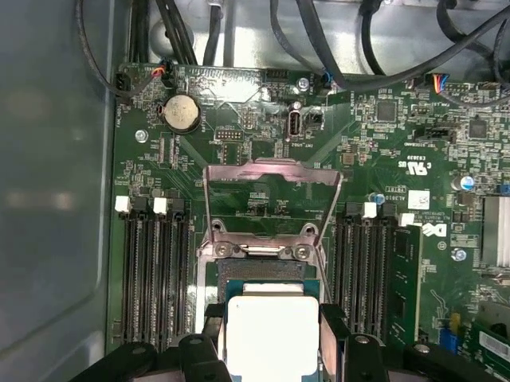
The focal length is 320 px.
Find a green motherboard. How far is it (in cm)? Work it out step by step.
Location: (404, 147)
Opposite edges: (116, 208), (483, 208)
Size in the image = 483 - 116 = 367 px
Real size: about 21.8 cm
Depth = focal length * real size / size in the image = 320 * 21.8 / 367 = 19.0 cm
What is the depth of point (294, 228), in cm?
19.0
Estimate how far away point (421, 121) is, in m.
0.193
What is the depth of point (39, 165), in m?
0.124
